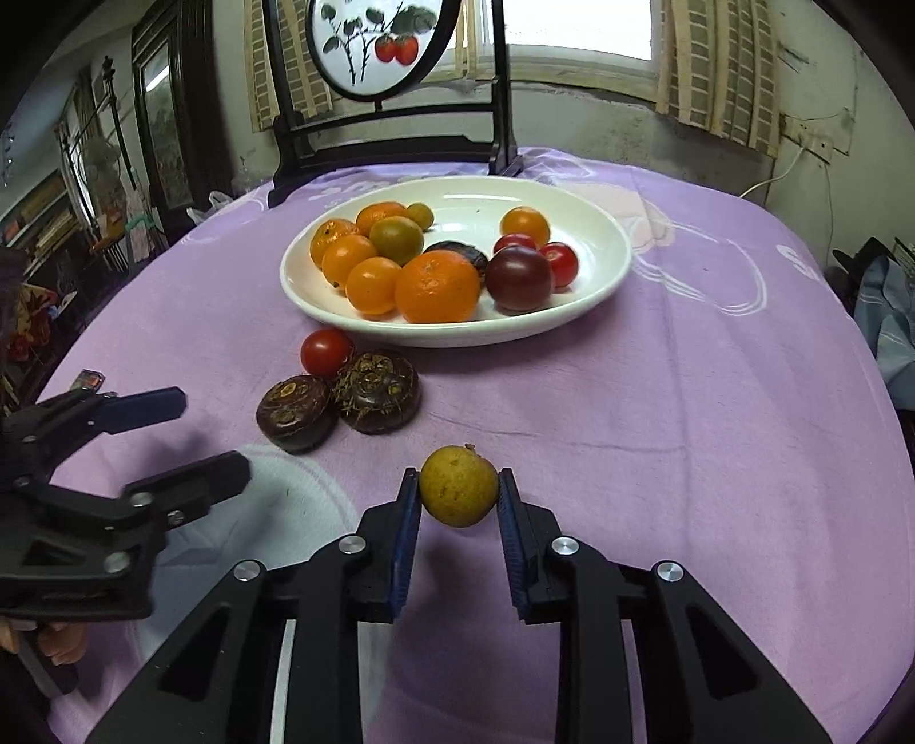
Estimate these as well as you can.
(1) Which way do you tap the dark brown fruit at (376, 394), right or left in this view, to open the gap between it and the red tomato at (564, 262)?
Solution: left
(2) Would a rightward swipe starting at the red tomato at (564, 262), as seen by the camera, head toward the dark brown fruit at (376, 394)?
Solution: no
